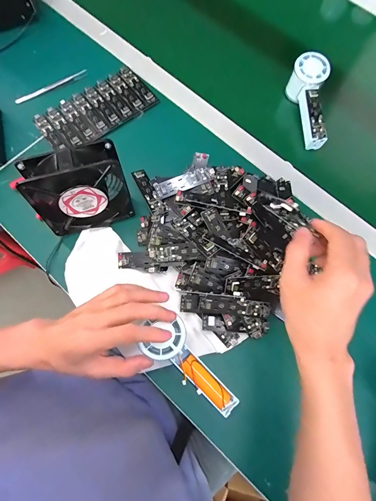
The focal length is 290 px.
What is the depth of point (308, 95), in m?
0.472
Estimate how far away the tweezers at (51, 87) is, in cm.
51.4
